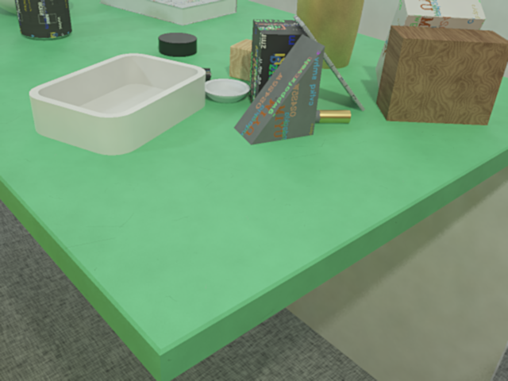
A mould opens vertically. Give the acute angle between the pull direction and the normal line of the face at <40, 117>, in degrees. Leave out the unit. 90
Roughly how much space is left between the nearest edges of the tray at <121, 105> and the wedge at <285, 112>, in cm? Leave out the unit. 5.4
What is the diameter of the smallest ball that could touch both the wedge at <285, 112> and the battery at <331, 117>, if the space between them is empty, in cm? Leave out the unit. 0.4
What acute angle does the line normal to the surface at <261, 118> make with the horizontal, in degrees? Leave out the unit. 38
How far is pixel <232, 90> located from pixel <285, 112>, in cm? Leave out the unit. 13.6
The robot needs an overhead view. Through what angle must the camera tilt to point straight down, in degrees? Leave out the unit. 58
